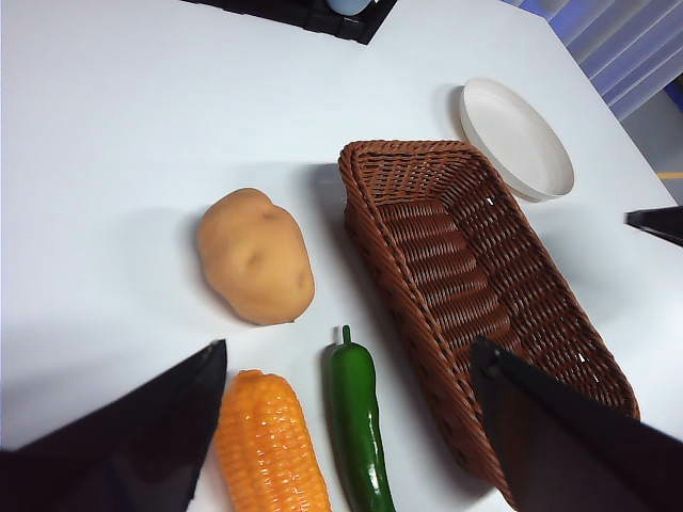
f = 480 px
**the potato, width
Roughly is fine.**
6 cm

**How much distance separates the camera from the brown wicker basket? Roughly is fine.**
46 cm

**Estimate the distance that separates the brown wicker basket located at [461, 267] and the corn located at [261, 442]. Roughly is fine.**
27 cm

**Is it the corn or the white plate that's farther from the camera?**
The white plate

